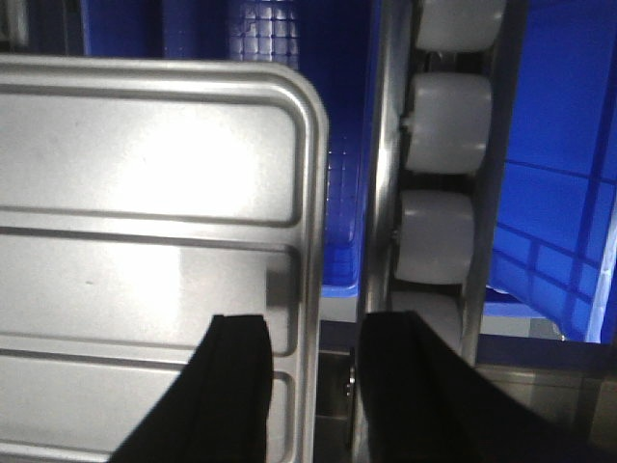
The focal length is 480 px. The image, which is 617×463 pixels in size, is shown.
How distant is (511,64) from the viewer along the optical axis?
150mm

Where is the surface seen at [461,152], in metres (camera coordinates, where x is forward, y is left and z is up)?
(0.147, -0.047, 0.019)

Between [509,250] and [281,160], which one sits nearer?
[281,160]

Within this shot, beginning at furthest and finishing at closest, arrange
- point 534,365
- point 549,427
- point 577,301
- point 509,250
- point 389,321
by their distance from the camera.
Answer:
1. point 509,250
2. point 577,301
3. point 534,365
4. point 389,321
5. point 549,427

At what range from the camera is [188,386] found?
0.279ft

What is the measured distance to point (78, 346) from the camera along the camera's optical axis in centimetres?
15.8

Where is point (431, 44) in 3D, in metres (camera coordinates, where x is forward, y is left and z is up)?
(0.146, -0.037, 0.052)

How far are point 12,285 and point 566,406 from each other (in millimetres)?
214

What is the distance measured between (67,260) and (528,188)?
16.86 inches

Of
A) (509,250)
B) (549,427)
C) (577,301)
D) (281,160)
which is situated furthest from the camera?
(509,250)

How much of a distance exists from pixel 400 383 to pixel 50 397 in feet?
0.438

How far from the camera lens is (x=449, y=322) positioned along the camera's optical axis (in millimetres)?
163

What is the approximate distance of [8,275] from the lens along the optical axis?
0.153 metres

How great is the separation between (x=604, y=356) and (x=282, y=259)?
0.512 feet

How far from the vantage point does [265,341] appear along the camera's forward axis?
101 mm

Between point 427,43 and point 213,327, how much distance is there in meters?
0.105

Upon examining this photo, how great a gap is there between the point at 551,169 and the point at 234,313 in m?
0.377

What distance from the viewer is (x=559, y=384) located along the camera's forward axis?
0.198m

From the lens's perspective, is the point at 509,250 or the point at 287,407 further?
the point at 509,250

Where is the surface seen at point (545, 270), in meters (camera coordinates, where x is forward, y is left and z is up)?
(0.447, -0.220, -0.051)

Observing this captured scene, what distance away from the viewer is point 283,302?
5.82 inches

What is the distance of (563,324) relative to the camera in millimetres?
425
